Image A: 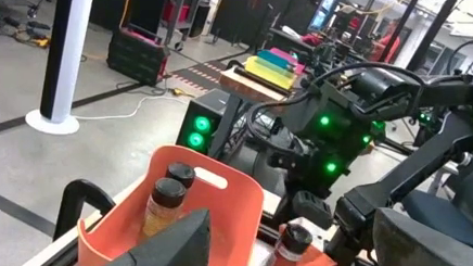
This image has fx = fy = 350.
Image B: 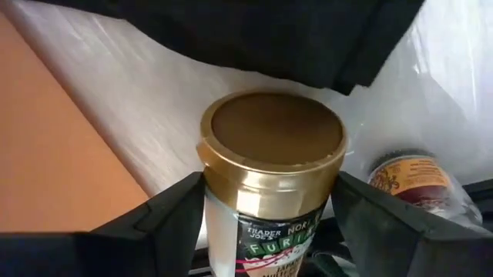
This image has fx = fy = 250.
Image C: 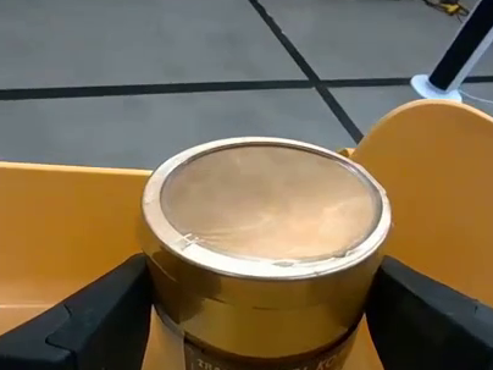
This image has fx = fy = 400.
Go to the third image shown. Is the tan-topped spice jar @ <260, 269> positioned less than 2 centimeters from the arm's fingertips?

no

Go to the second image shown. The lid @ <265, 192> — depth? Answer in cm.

8.4 centimeters

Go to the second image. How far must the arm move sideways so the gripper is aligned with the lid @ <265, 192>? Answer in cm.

0.4 centimeters left

